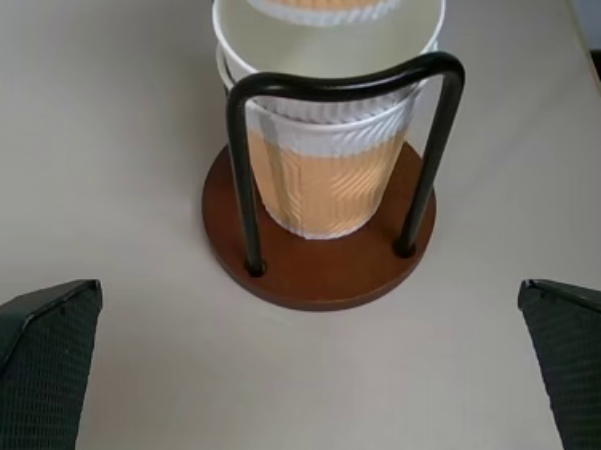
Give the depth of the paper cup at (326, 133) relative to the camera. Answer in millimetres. 196 millimetres
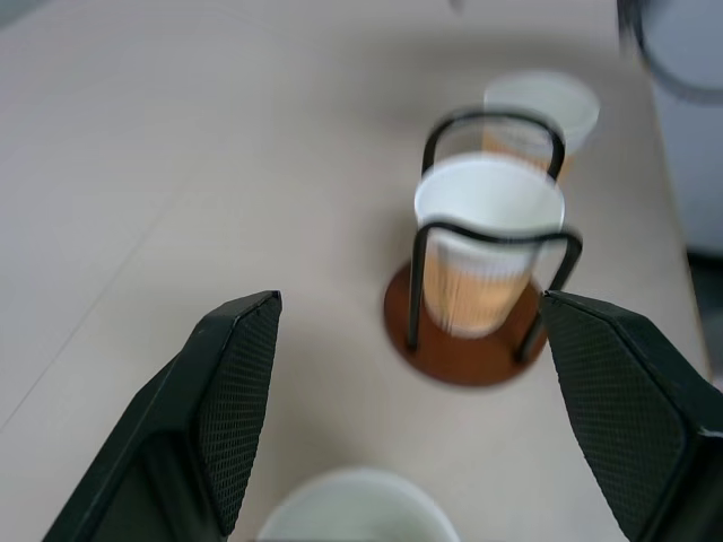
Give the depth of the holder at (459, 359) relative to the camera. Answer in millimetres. 267 millimetres
